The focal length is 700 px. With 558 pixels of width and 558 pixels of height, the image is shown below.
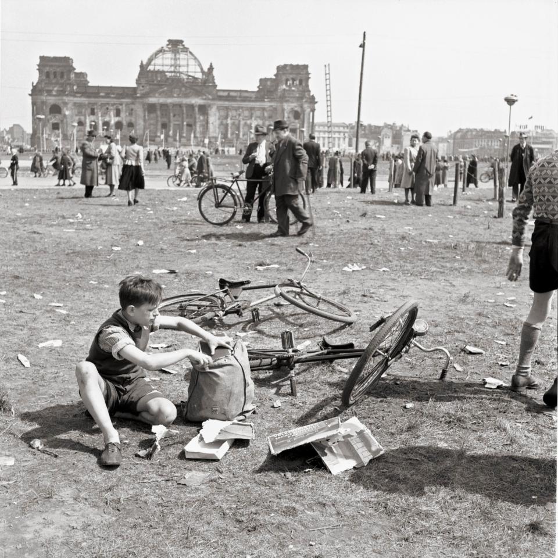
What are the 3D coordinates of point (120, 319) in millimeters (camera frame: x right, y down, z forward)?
(-861, 220, 3828)

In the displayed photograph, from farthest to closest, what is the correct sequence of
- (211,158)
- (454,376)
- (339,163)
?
1. (211,158)
2. (339,163)
3. (454,376)

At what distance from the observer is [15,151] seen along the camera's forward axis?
2280 cm

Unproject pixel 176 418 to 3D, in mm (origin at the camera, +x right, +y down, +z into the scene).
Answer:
(-596, 809, 4090)

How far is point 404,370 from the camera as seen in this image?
16.0ft

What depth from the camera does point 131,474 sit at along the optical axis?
3387 millimetres

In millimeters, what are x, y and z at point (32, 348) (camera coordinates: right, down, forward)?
(-1843, 519, 5258)

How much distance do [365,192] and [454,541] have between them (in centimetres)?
1801

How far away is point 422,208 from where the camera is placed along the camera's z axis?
15711mm

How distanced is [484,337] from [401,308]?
1.75 m

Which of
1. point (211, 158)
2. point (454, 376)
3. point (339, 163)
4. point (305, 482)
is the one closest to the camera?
point (305, 482)

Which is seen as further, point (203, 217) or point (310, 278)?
point (203, 217)

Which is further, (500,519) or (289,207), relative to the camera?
(289,207)

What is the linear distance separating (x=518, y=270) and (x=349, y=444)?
6.09 feet

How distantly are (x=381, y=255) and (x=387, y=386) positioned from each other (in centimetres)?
500

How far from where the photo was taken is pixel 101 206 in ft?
49.6

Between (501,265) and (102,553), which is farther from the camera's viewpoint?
(501,265)

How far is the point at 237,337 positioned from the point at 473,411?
212 cm

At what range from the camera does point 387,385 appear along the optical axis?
4590 mm

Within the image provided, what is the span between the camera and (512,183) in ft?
50.8

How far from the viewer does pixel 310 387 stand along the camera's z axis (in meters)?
4.56

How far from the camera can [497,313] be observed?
6.53 m

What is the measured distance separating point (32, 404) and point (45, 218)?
9.15m
